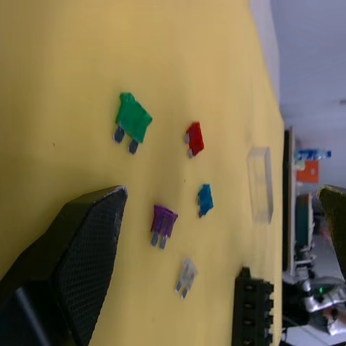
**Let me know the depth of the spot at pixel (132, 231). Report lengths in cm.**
12 centimetres.

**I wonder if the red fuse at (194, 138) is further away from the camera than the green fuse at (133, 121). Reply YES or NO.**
YES.

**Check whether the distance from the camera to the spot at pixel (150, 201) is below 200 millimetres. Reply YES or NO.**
YES.

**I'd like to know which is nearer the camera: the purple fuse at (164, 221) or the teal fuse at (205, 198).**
The purple fuse.

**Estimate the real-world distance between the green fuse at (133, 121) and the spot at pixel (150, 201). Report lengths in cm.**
4 centimetres.

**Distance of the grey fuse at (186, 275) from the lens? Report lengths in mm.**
174 millimetres.

